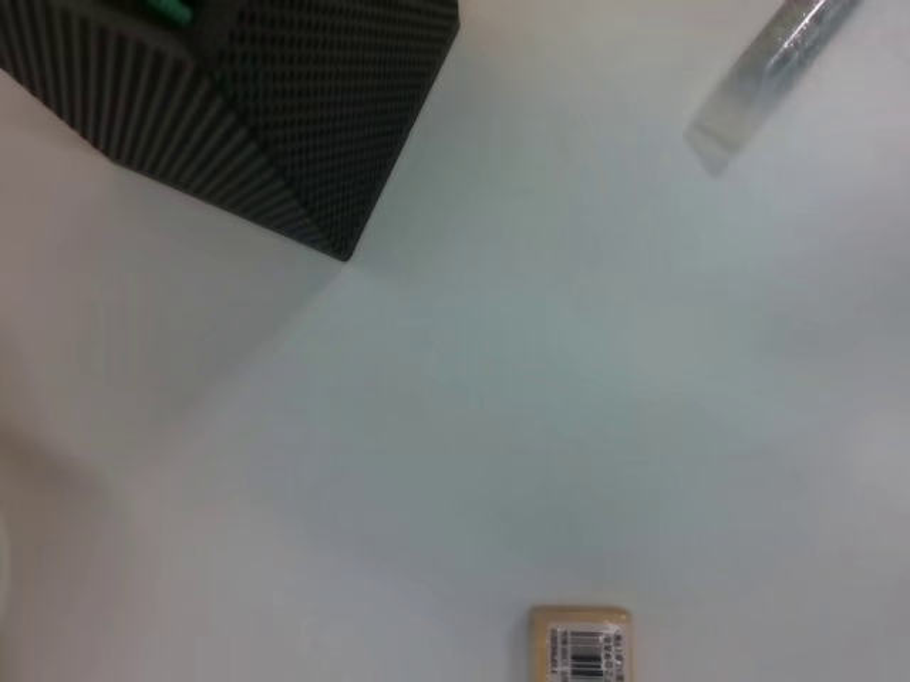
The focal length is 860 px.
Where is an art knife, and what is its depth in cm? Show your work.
Location: (775, 64)
Opposite edges: (743, 53), (789, 90)
Size in the image = √((789 - 743)² + (90 - 53)²) = 59 px
Physical size ≈ 1.5 cm
Depth = focal length · physical size / size in the image = 860 · 1.5 / 59 = 21.9 cm
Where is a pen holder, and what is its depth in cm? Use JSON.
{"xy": [243, 115], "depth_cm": 13.6}
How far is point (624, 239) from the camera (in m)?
0.215
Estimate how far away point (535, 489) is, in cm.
20.6
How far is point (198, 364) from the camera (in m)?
0.217
